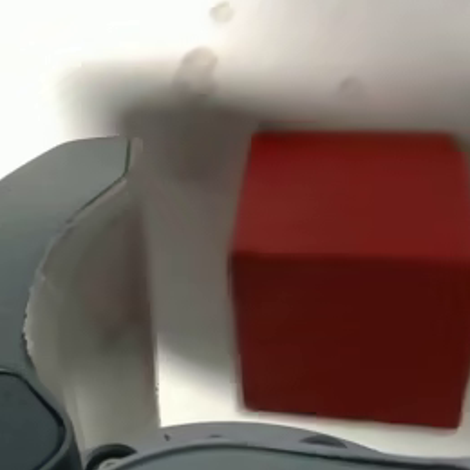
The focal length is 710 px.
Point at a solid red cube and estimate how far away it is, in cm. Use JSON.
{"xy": [357, 244], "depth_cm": 10.8}
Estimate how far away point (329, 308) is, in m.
0.111
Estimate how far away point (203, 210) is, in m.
0.158
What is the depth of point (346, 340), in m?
0.113
